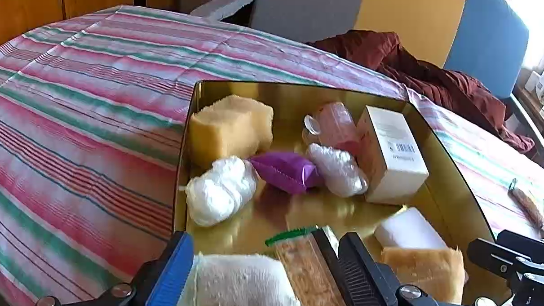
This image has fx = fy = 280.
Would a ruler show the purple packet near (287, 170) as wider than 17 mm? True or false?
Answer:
true
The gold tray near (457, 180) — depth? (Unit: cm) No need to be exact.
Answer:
I'd estimate 25 cm.
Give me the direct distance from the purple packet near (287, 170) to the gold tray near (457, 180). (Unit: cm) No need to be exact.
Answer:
The distance is about 19 cm.
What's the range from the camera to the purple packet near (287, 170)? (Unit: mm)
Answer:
Depth: 229 mm.
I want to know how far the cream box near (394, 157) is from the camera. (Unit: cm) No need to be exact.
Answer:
That's 24 cm.
